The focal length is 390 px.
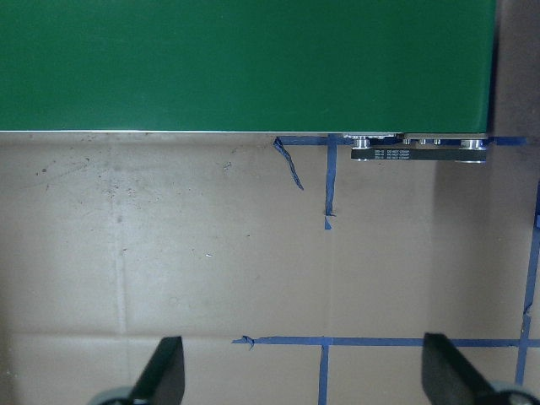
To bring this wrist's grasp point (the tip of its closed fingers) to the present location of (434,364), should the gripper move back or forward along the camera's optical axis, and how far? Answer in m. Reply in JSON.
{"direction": "back", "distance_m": 0.026}

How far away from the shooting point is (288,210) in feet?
1.481

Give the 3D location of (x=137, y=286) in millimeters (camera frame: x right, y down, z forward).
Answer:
(-160, 100, 470)

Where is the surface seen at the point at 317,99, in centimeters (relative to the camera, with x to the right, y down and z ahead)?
(4.2, -9.5, 36.3)

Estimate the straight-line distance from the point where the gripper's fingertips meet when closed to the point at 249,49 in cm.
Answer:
28.2

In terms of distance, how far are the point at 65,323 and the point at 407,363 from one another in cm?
42.0

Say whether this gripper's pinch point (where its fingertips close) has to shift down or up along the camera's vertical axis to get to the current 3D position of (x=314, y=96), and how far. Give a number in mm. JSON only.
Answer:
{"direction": "up", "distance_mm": 156}

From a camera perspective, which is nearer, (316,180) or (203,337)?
(316,180)

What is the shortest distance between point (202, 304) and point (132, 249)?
0.105 meters

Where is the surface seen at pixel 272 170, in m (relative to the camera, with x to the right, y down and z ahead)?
(0.001, -0.037, 0.444)

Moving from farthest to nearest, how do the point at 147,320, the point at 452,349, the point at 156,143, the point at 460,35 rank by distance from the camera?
the point at 147,320, the point at 156,143, the point at 460,35, the point at 452,349

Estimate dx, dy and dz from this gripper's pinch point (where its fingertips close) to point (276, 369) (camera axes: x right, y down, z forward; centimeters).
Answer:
(-0.6, 14.8, 32.2)

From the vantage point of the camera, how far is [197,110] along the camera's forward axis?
367 millimetres

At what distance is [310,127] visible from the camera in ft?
1.202

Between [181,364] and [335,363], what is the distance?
37.7cm

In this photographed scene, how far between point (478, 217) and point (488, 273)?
69 mm

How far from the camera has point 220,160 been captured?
44.4cm

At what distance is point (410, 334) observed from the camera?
0.471 meters

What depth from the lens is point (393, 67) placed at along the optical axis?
0.358 metres

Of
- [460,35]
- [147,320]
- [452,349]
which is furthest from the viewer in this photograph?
[147,320]

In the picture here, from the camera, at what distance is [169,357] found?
0.420ft

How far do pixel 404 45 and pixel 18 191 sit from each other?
44.6cm

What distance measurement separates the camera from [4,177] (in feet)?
1.485

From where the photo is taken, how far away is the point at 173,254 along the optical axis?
1.518 ft

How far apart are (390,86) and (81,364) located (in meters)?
0.481

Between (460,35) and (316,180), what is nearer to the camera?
(460,35)

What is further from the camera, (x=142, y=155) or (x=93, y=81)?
(x=142, y=155)
